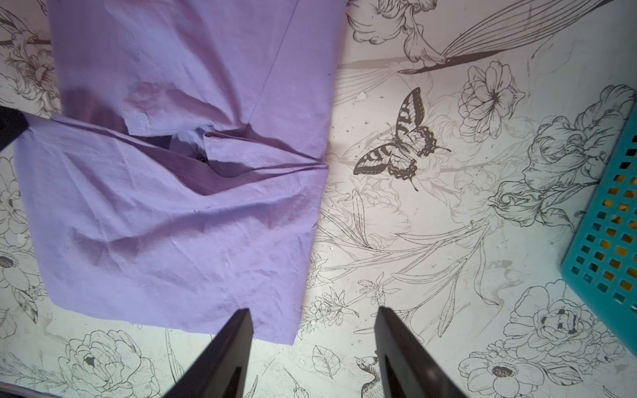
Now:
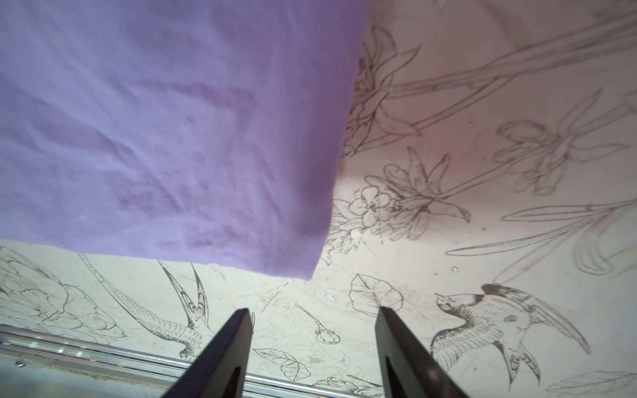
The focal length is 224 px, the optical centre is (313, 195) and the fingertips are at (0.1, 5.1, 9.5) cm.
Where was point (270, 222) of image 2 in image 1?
[278, 317]
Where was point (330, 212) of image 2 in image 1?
[302, 311]
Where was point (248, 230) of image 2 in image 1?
[268, 320]
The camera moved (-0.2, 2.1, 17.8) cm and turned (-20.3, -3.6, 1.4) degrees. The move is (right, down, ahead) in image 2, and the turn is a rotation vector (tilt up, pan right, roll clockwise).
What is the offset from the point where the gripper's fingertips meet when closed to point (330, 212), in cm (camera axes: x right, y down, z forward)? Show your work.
Same point in image 1: (302, 311)
Lens distortion: small
Corrected for the turn = (302, 311) rotated by (20.3, 3.6, -1.4) degrees = (318, 223)
Disparity in x = 318 - 330 = -12 px
Pixels from centre = 318 - 313 = 5 px
Depth = (focal length * move right - pixels from centre * move ahead) / disparity = (224 * (-0.2) - 5 * 17.8) / (-12) = (-44.8 - 89) / (-12) = -133.8 / (-12) = 11.2 cm
Right of the camera = (x - centre x) * depth / focal length = (330 - 313) * 11.2 / 224 = 0.8 cm
Down from the camera = (y - centre y) * depth / focal length = (212 - 195) * 11.2 / 224 = 0.8 cm
Offset = (right, down, depth) - fingertips = (0.8, 0.8, 11.2) - (0.1, 5.1, 9.5) = (0.7, -4.3, 1.7) cm
Between the fingers? no
